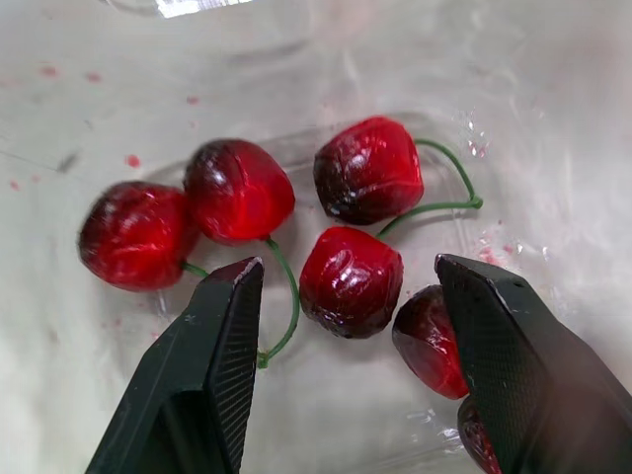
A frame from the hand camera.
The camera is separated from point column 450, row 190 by 12.8 cm.
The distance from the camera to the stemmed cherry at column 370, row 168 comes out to 10.8 cm.
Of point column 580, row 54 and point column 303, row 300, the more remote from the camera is point column 580, row 54.
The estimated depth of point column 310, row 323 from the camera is 12.5 cm.
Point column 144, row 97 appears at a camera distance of 12.5 cm.
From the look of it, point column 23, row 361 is 12.2 cm from the camera.
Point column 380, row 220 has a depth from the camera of 12.1 cm.
